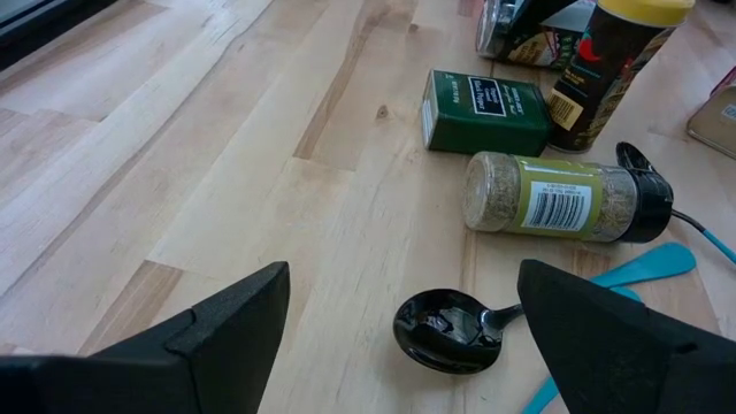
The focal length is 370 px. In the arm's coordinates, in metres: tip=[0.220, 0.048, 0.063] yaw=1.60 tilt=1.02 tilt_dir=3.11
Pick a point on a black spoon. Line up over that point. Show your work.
Black spoon: pixel (443, 331)
Spot straight below the gripper: (377, 358)
Offset right in the picture ≈ 0.025 m
Offset up in the picture ≈ 0.004 m
Picture right, in the arm's axes = (cos(yaw), sin(yaw)) = (cos(1.60), sin(1.60)) = (-0.029, 1.000)
Picture up, in the arm's axes = (-sin(yaw), cos(yaw)) = (-1.000, -0.029)
Move = offset right × picture right + offset up × picture up = 0.025 × (-0.029, 1.000) + 0.004 × (-1.000, -0.029) = (-0.005, 0.025) m
New position = tip + move = (0.220, 0.048) + (-0.005, 0.025) = (0.215, 0.073) m
Length of the move = √((-0.005)² + 0.025²) = 0.025 m
Lined up before moving (within 0.02 m)? 0.025 ≥ 0.02, so no
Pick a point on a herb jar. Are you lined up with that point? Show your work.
Herb jar: pixel (552, 199)
Spot straight below the gripper: (377, 358)
Offset right in the picture ≈ 0.089 m
Offset up in the picture ≈ 0.071 m
Picture right, in the arm's axes = (cos(yaw), sin(yaw)) = (cos(1.60), sin(1.60)) = (-0.029, 1.000)
Picture up, in the arm's axes = (-sin(yaw), cos(yaw)) = (-1.000, -0.029)
Move = offset right × picture right + offset up × picture up = 0.089 × (-0.029, 1.000) + 0.071 × (-1.000, -0.029) = (-0.074, 0.087) m
New position = tip + move = (0.220, 0.048) + (-0.074, 0.087) = (0.146, 0.135) m
Length of the move = √((-0.074)² + 0.087²) = 0.114 m
Lined up (within 0.02 m)? 0.114 ≥ 0.02, so no
